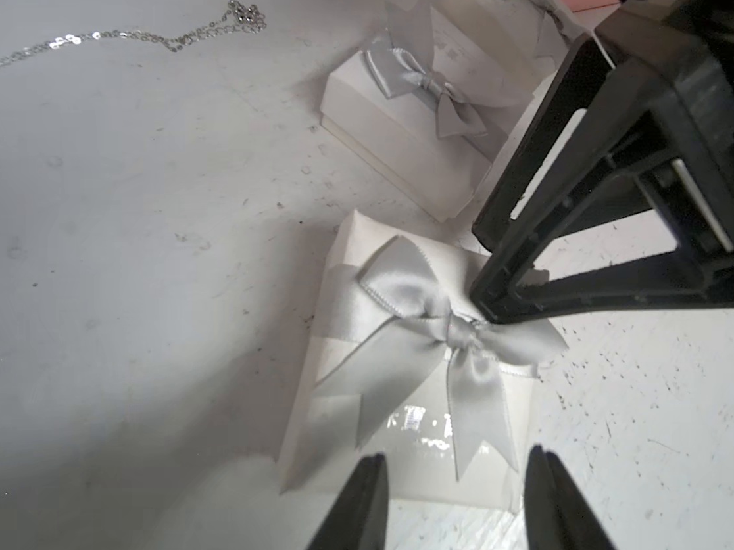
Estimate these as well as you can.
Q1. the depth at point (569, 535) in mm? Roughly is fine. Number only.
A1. 69

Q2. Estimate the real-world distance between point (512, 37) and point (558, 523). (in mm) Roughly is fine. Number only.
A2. 221

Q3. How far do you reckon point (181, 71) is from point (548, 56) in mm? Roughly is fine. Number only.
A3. 181

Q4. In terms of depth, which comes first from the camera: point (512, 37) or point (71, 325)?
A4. point (71, 325)

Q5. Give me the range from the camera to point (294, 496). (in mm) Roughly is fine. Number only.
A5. 159

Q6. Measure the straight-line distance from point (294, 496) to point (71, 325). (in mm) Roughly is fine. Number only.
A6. 86

